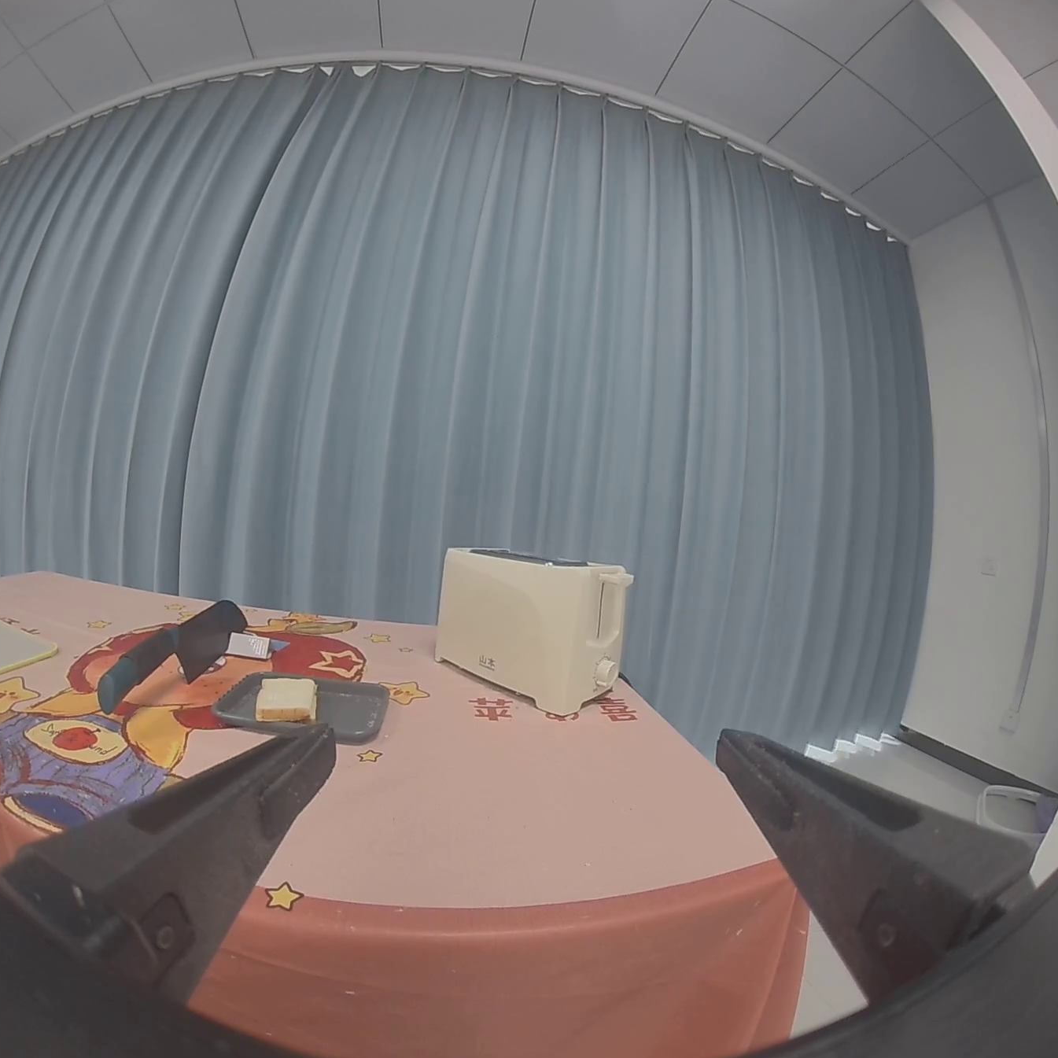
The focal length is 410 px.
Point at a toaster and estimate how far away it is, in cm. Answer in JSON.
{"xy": [526, 623], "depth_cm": 44.1}
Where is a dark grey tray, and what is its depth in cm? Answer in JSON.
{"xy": [353, 707], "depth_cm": 37.0}
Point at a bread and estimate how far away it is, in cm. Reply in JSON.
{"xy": [285, 698], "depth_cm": 31.7}
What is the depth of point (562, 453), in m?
1.260
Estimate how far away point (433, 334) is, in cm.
117.0
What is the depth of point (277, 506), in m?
1.143
